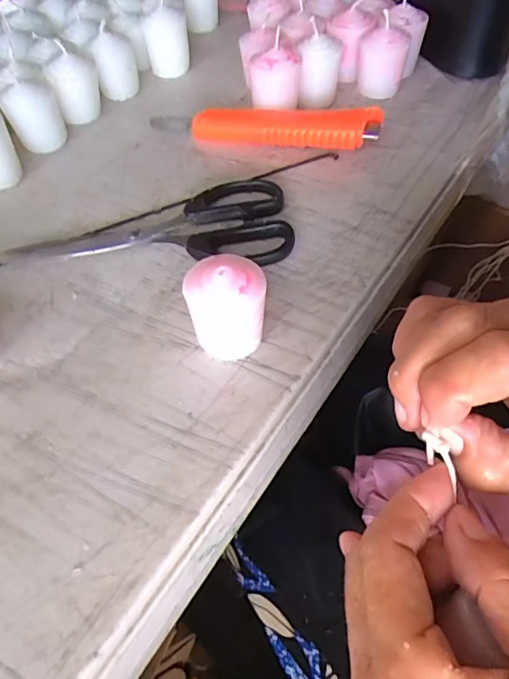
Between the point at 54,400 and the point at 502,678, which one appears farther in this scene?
the point at 54,400

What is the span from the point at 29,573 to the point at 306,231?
0.753 feet

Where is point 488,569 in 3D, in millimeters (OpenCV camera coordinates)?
(70, 68, 149)

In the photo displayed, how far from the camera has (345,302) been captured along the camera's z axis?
27.8cm

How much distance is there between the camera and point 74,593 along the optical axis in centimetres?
19.0

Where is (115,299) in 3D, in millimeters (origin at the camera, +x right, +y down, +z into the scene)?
(-79, -23, 285)

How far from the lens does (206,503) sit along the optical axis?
0.691 ft

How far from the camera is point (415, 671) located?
0.125 meters

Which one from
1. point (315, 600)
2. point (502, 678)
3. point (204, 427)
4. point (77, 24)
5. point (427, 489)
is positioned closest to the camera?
point (502, 678)

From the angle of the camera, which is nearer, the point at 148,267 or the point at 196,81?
the point at 148,267

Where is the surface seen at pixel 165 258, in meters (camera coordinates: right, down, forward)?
(-0.053, -0.049, 0.302)

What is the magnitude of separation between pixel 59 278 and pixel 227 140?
167 millimetres

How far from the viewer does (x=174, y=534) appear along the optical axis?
0.203m

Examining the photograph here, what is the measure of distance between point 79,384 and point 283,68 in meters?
0.269

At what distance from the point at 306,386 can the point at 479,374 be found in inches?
4.21

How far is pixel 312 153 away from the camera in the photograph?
360 millimetres

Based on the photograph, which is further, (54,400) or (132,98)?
(132,98)

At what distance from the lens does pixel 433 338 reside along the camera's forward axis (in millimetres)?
175

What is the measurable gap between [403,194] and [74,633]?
0.983 feet

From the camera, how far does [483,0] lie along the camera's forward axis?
0.380 meters

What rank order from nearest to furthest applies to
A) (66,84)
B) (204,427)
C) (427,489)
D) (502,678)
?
1. (502,678)
2. (427,489)
3. (204,427)
4. (66,84)

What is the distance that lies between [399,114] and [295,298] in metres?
0.217

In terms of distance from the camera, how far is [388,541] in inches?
5.98
